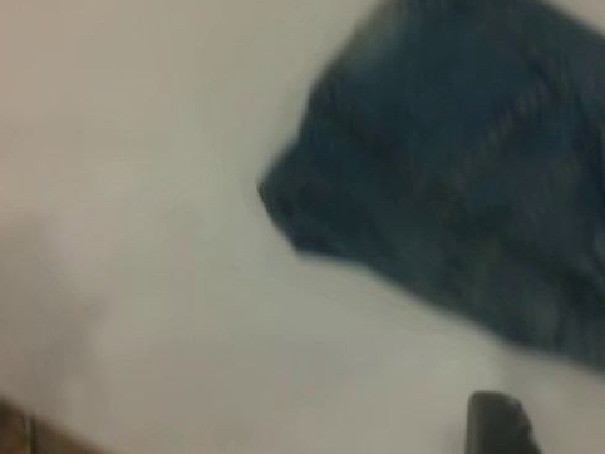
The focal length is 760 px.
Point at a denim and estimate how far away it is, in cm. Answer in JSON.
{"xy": [482, 157], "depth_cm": 49.5}
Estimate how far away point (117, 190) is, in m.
0.555
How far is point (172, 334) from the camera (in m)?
0.537
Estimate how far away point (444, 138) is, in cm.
50.2
